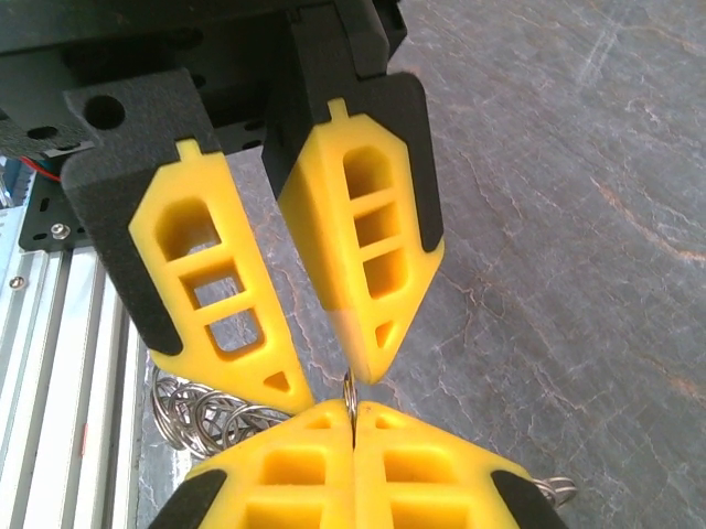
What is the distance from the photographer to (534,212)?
36.5cm

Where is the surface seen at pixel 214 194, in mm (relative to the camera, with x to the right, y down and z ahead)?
(-27, -12, 80)

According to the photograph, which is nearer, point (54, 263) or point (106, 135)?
point (106, 135)

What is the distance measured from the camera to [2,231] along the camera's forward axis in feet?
1.194

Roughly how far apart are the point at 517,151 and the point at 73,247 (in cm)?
40.0

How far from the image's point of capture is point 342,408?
0.085m

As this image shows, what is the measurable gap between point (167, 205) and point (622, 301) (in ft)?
1.110

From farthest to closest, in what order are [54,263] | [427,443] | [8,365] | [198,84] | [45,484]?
1. [54,263]
2. [8,365]
3. [45,484]
4. [198,84]
5. [427,443]

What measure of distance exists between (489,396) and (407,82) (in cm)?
24.4

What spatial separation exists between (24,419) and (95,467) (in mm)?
64

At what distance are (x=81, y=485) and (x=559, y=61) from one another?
0.575 m

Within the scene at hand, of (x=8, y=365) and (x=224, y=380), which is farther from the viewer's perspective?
(x=8, y=365)

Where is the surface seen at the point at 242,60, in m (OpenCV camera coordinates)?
(-0.024, -0.042, 0.090)

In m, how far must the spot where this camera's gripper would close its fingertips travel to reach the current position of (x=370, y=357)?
0.016

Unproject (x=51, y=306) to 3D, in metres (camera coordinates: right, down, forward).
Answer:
(-0.233, 0.035, 0.326)

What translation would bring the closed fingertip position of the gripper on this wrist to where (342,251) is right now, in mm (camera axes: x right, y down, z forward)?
(-4, -37, 1)

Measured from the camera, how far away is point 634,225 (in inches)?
14.01

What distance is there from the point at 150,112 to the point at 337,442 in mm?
66

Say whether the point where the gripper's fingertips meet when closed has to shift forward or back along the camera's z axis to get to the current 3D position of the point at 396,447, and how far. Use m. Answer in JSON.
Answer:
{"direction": "back", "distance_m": 0.023}

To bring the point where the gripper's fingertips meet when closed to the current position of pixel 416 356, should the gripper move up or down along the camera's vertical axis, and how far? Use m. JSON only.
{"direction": "down", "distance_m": 0.031}

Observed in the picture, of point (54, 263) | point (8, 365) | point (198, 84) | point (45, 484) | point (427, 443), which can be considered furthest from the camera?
point (54, 263)

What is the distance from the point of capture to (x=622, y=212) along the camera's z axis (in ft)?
1.193

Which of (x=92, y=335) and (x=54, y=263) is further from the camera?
(x=54, y=263)

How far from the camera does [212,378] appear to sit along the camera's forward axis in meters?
0.088

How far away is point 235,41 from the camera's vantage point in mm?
84

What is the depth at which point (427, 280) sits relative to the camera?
0.343 ft

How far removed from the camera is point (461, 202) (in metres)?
0.372
